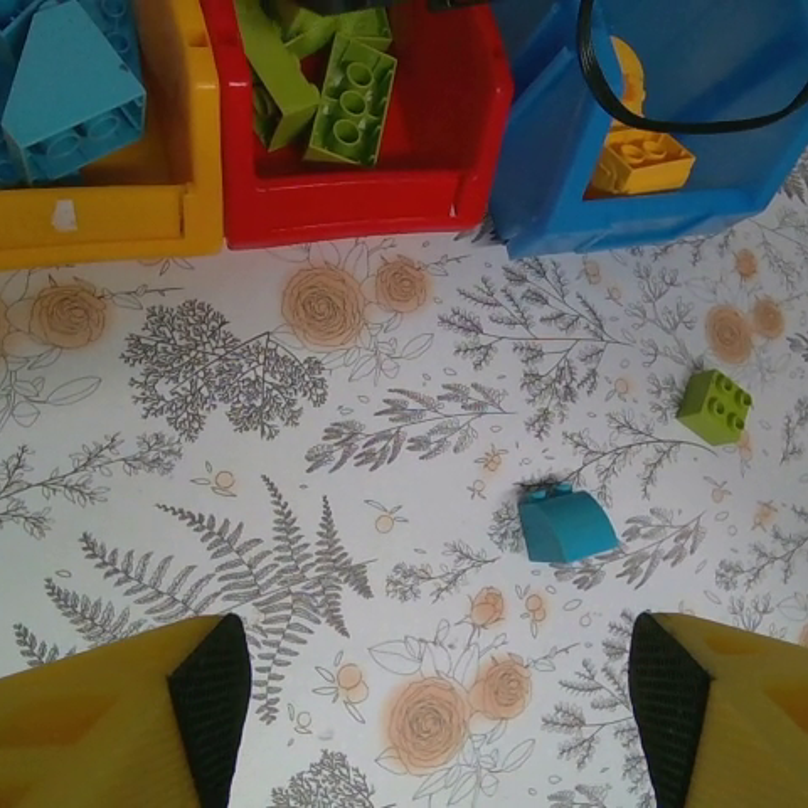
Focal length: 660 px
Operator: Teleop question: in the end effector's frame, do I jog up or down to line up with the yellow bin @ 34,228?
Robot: Up
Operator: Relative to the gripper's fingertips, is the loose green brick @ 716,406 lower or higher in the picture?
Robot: Higher
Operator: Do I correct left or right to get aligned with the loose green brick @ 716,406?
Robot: Right
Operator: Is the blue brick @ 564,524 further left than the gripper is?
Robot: No
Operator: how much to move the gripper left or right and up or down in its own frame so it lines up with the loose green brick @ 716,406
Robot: 16.1 cm to the right; 9.0 cm down
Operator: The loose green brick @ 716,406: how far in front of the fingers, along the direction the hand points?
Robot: ~26.3 cm
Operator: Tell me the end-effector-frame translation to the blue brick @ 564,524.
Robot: 6.2 cm to the right; 11.2 cm down; 18.2 cm forward
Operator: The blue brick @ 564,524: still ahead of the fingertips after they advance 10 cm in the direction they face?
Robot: Yes
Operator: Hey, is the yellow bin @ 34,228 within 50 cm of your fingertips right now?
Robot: Yes
